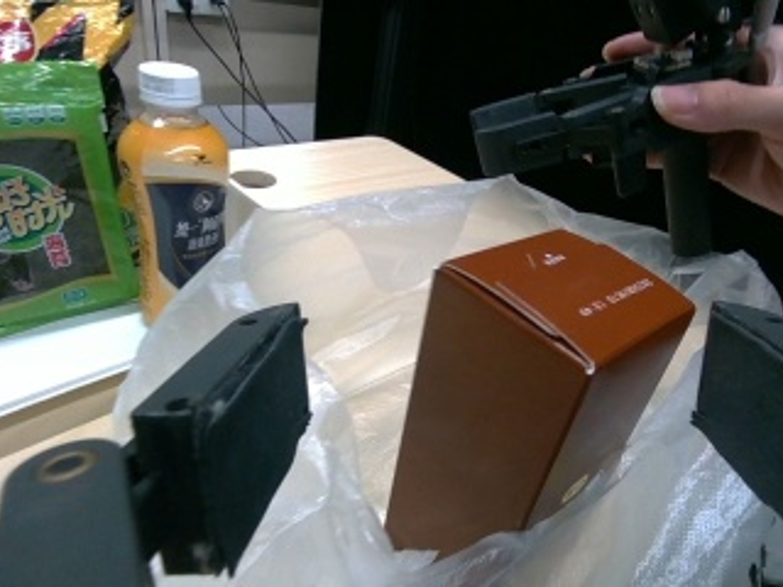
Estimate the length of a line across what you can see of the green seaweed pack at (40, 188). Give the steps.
Physical span ≈ 15.5 cm
Endpoints: (40, 62), (40, 324)
Span in the image = 324 − 62 = 262 px
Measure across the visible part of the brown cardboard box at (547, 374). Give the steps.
Physical span ≈ 8.5 cm
Endpoints: (517, 528), (575, 236)
Span in the image = √((575 − 517)² + (528 − 236)²) = 298 px
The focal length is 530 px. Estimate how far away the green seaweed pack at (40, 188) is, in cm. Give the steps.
Distance from the camera = focal length × physical span ÷ span in the image = 530 × 15.5 ÷ 262 = 31.4 cm
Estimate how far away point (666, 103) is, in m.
0.237
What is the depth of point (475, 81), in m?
1.374
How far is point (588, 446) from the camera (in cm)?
14.1
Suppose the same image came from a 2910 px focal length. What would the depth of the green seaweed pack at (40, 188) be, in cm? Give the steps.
Distance from the camera = focal length × physical span ÷ span in the image = 2910 × 15.5 ÷ 262 = 172.2 cm
